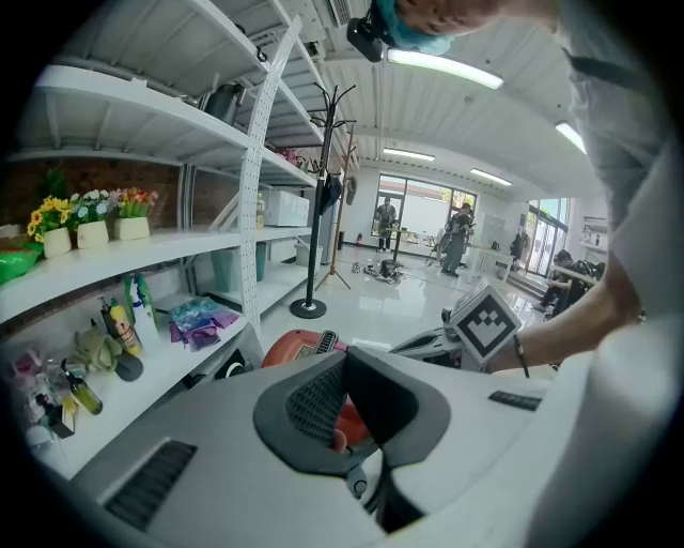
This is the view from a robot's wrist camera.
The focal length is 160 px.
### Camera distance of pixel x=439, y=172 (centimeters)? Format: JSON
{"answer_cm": 404}

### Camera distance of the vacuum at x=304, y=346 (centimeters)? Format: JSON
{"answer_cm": 33}

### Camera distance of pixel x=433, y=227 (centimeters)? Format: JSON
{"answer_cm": 456}

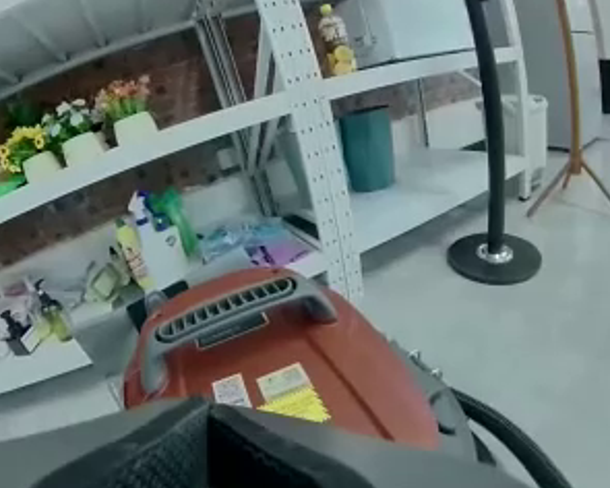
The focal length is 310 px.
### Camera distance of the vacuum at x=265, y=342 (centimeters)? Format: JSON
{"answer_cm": 22}

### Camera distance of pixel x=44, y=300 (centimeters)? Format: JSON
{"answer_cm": 63}

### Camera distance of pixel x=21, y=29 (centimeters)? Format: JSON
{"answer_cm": 50}

